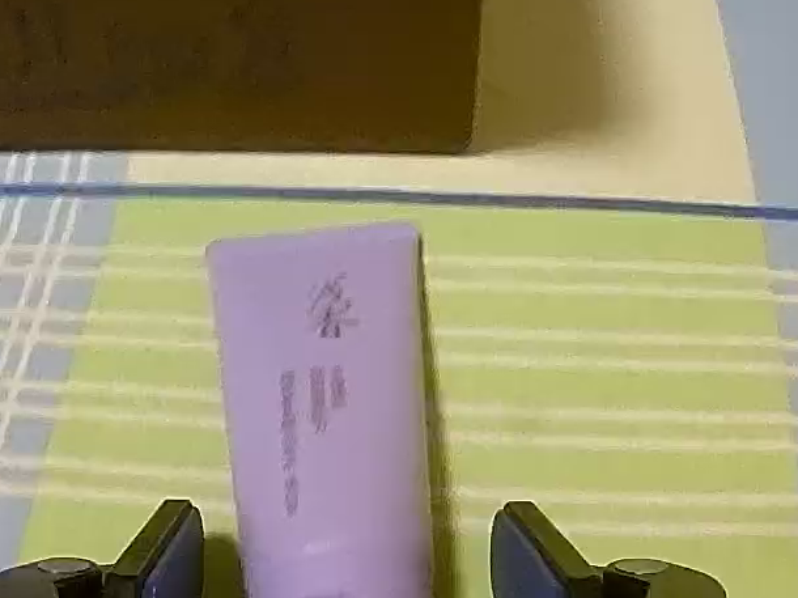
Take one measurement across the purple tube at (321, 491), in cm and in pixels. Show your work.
True size ~ 2.8 cm
Edge pixels: (235, 501), (427, 481)
Size in pixels = sqrt((427 - 235)**2 + (501 - 481)**2) = 193 px
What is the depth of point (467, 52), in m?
0.20
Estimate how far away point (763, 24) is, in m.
0.24
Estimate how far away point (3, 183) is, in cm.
22.7
